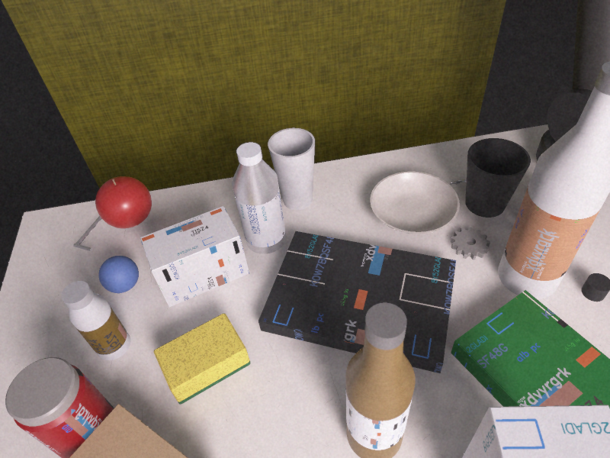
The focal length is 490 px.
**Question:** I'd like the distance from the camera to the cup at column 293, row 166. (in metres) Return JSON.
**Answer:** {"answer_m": 0.684}

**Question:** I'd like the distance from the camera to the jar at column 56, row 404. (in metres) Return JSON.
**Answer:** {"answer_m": 0.449}

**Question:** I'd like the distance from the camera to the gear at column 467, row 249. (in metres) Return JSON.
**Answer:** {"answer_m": 0.675}

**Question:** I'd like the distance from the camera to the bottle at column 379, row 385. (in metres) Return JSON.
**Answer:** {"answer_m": 0.393}

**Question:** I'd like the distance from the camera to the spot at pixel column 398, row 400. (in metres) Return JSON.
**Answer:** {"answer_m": 0.403}

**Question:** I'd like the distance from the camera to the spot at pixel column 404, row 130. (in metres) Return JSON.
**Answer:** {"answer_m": 1.253}

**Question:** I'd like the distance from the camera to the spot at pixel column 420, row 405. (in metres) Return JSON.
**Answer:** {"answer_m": 0.544}

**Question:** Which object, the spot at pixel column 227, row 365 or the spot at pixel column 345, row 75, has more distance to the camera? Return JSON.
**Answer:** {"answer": "spot at pixel column 345, row 75"}

